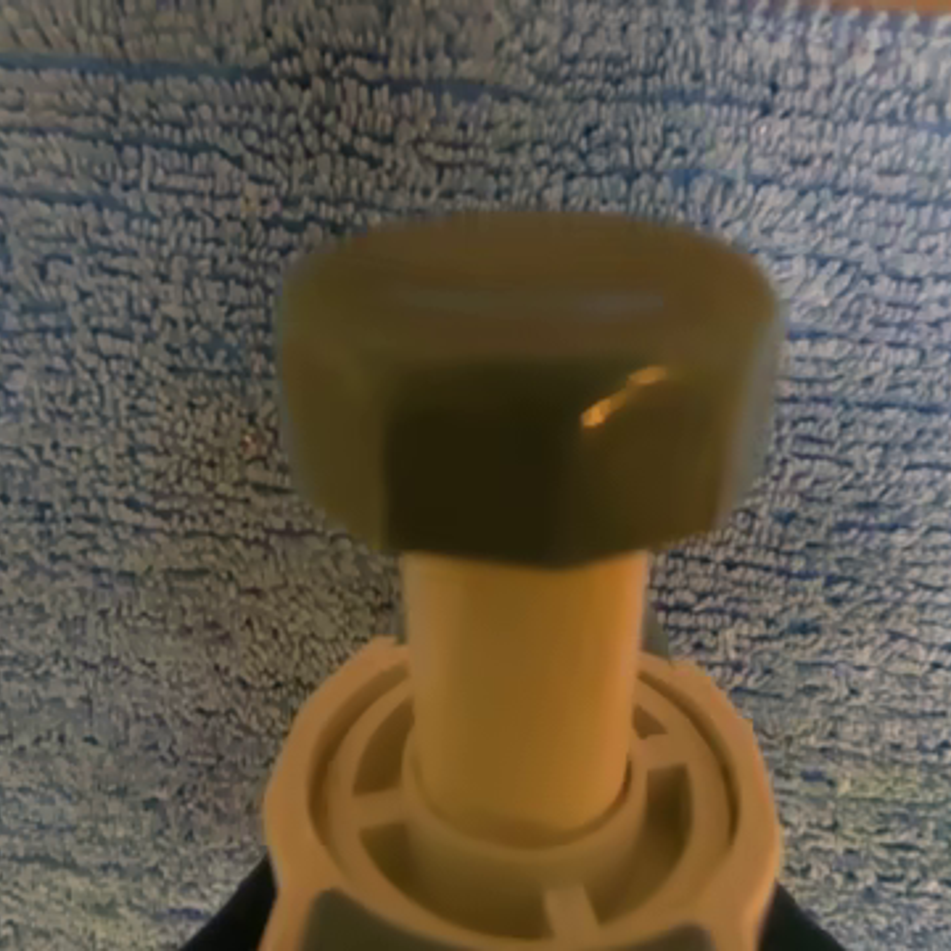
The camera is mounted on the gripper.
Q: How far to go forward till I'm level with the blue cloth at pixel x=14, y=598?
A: That'd be 2.0 centimetres.
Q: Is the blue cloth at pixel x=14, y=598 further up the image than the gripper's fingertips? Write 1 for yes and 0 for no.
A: 1.
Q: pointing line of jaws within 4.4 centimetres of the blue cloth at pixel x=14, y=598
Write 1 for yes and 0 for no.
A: 0
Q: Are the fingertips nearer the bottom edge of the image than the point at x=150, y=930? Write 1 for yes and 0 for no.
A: 0.
